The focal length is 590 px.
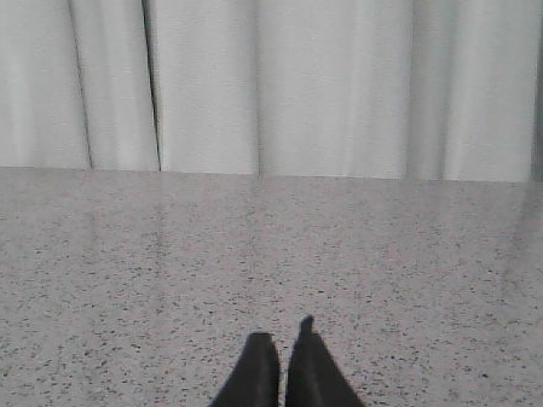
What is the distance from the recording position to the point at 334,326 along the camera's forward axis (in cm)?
34.1

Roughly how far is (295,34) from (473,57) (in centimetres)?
18.1

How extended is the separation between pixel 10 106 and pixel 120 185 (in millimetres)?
141

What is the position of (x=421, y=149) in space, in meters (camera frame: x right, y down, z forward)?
(0.164, -0.059, 0.649)

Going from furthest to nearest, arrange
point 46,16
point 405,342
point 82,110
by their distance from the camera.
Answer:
point 82,110 > point 46,16 > point 405,342

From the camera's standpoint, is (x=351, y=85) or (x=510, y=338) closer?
(x=510, y=338)

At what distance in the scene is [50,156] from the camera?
0.628 metres

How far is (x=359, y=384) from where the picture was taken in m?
0.290

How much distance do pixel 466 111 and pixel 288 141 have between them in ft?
0.619

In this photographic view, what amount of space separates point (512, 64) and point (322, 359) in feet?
1.892

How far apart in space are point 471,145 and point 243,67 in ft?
0.822

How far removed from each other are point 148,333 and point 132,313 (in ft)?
0.086

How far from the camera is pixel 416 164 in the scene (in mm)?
654

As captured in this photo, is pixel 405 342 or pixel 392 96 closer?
pixel 405 342

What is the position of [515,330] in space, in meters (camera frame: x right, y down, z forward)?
(0.141, 0.073, 0.342)

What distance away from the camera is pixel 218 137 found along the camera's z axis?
2.045 ft

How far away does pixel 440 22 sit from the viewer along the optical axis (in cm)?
61.0

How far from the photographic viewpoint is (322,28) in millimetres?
616

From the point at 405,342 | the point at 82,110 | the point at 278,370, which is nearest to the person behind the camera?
the point at 278,370

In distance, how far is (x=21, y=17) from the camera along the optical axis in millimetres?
578

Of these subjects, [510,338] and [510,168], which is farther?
[510,168]

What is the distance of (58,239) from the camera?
45.5 cm

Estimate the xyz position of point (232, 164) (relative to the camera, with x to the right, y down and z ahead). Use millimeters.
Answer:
(-41, -41, 632)
